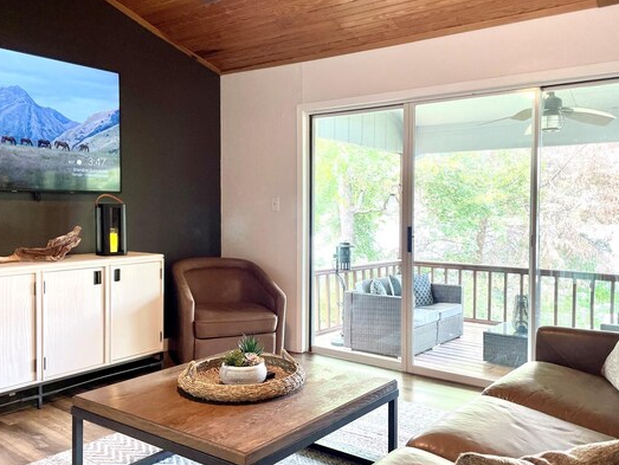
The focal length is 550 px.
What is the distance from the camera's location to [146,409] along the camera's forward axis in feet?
6.72

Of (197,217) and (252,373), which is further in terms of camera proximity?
(197,217)

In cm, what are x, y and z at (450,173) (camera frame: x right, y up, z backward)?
(99, 42, -388)

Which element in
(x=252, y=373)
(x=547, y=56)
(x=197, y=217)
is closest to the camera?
(x=252, y=373)

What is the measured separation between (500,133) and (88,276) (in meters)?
2.86

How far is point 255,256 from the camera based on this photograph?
191 inches

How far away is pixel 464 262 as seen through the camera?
384 cm

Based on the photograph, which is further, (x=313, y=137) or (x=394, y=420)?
(x=313, y=137)

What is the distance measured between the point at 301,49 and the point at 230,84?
36.1 inches

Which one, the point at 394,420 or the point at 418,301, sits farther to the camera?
the point at 418,301

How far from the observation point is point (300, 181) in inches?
178

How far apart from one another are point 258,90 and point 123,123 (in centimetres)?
120

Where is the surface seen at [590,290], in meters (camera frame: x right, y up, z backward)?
(1.72, -0.36, -3.38)

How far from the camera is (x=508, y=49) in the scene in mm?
3504

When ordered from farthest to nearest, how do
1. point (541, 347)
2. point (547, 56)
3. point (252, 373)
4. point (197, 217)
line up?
point (197, 217) > point (547, 56) > point (541, 347) > point (252, 373)

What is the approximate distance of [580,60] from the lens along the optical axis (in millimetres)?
3271

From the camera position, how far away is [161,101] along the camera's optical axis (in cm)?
449

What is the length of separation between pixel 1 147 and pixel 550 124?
11.4ft

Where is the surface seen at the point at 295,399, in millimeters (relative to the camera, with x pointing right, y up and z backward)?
(-56, -666, -2198)

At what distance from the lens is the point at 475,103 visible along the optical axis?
376cm

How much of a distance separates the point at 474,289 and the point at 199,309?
1.97 m

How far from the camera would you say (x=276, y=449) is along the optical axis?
182 cm

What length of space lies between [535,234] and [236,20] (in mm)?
2605
